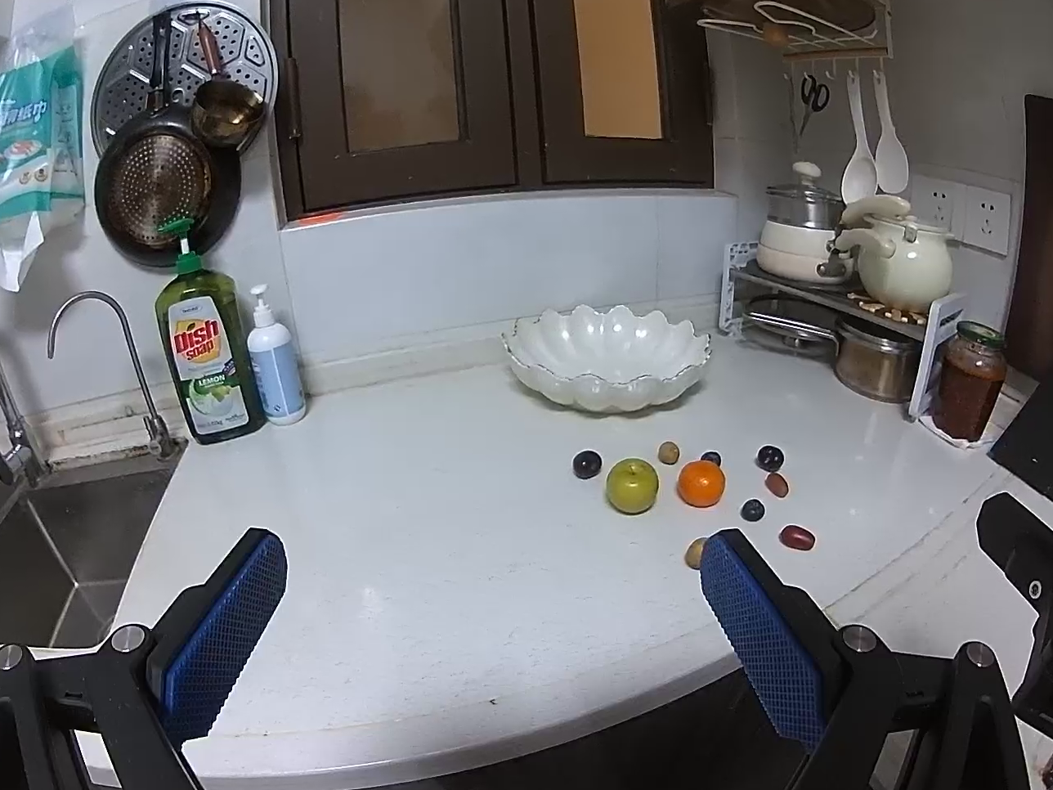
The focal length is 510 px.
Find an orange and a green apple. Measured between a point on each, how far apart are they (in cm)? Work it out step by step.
Orange: at (701, 482), depth: about 43.1 cm
Green apple: at (631, 486), depth: about 42.6 cm
Offset in the image plane: about 7.0 cm
Depth offset = 43.1 - 42.6 = 0.5 cm
Straight-line distance = sqrt(offset in the image plane^2 + depth offset^2) = sqrt(7.0^2 + 0.5^2) = 7.0 cm
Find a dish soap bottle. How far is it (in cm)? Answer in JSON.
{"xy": [206, 351], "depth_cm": 56.3}
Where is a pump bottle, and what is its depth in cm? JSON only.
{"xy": [275, 371], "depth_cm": 61.6}
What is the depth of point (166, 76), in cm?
48.5
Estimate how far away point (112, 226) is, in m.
0.526
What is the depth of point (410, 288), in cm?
72.9
